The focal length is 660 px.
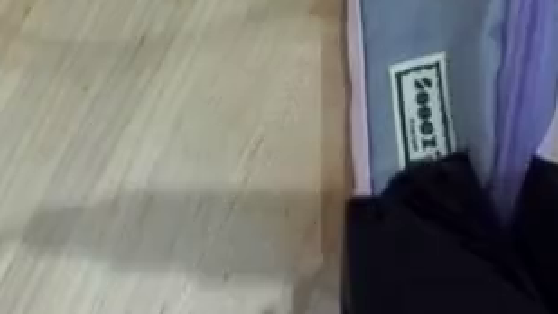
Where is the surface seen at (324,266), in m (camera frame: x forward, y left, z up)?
(0.257, -0.018, -0.042)

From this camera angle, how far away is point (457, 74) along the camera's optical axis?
0.632 feet

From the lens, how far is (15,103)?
265 mm

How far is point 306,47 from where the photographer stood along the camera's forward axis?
273 millimetres

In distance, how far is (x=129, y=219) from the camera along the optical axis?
0.258 metres

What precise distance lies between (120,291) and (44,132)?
6.8 centimetres

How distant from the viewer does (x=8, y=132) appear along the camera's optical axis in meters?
0.263

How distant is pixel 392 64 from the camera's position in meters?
0.209

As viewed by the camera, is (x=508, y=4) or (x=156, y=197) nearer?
(x=508, y=4)

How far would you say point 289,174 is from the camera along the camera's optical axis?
0.263m

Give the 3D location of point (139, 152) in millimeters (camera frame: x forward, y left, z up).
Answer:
(263, 54, 2)

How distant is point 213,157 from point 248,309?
0.060 meters

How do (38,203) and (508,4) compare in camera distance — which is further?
(38,203)

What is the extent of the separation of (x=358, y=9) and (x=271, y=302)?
11.4 centimetres

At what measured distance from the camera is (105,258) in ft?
0.838

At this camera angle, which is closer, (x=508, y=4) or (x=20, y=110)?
(x=508, y=4)

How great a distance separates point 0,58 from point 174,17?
69mm

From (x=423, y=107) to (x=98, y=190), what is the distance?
13.1 centimetres

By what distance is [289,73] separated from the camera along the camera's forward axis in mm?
270

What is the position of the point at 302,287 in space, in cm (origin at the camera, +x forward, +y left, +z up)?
(25.5, -0.9, -5.0)
